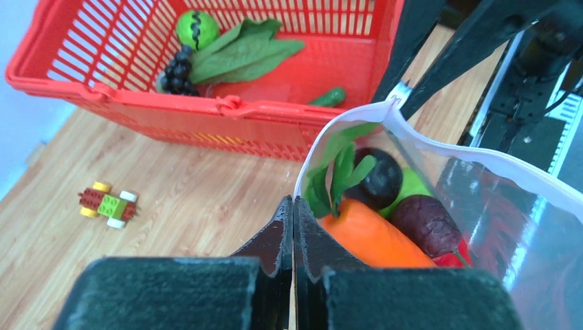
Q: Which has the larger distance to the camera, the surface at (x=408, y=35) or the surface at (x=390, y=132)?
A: surface at (x=390, y=132)
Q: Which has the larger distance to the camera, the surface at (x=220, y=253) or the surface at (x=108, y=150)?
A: surface at (x=108, y=150)
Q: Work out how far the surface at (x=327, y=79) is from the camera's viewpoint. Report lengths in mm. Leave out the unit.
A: 533
